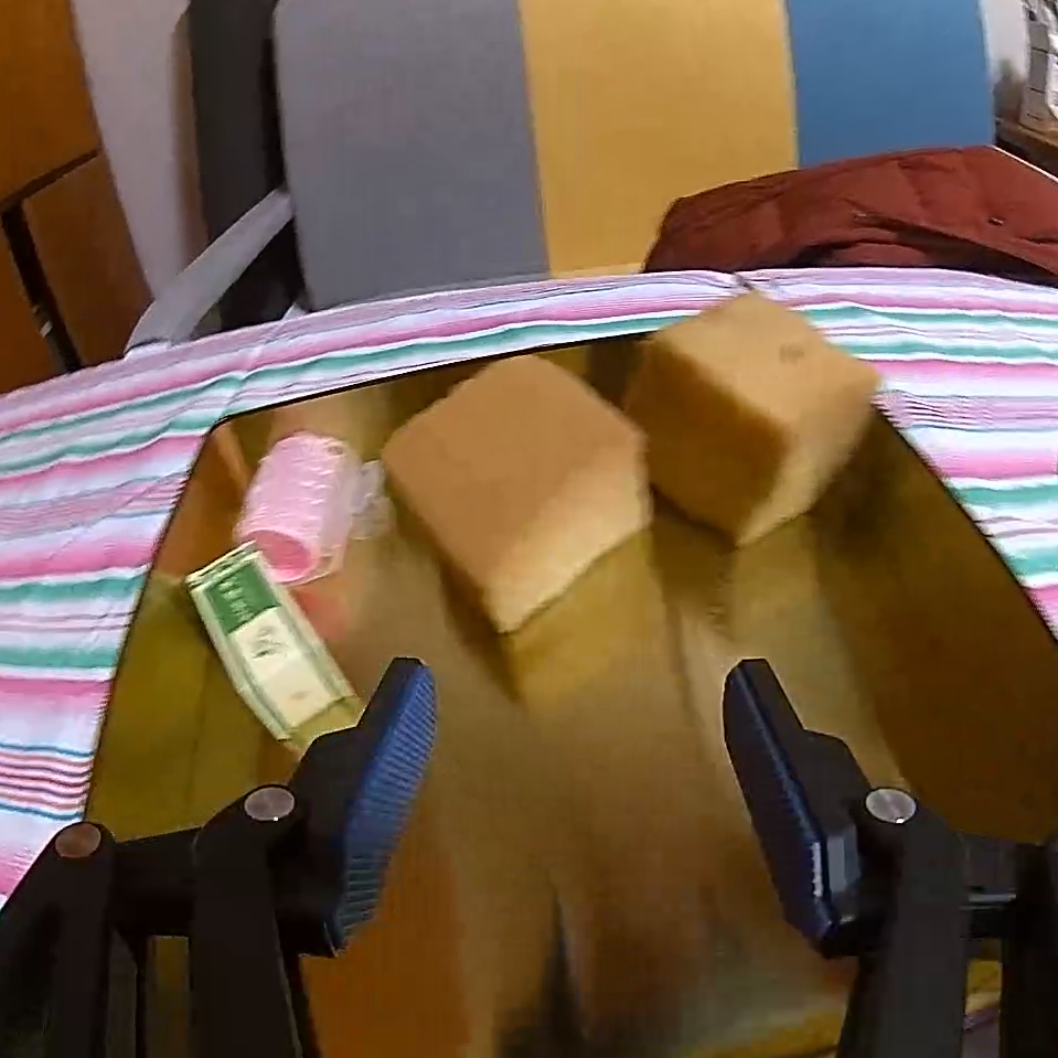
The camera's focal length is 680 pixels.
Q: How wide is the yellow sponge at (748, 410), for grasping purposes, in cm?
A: Approx. 8.3 cm.
